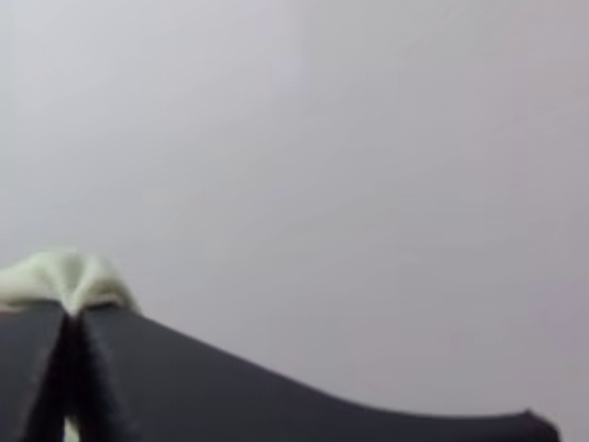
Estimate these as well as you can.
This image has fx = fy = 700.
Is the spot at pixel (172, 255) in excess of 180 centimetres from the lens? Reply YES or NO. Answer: NO
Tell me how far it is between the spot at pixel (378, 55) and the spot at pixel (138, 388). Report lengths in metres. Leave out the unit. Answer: 0.636
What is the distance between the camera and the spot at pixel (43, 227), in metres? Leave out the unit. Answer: 0.734
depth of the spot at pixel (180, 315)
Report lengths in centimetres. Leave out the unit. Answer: 73.9
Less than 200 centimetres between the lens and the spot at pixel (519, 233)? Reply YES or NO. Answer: YES
